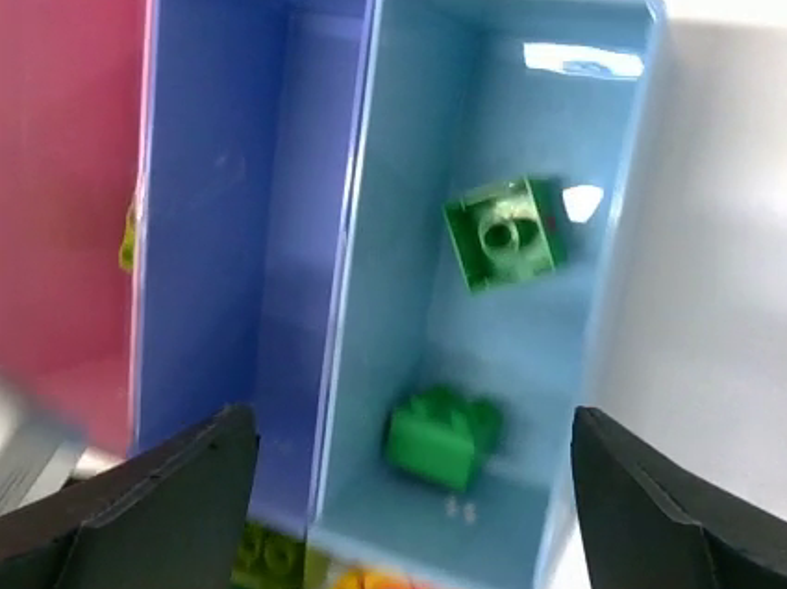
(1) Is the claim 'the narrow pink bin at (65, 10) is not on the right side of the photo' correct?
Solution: yes
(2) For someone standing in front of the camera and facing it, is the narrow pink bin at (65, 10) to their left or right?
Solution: right
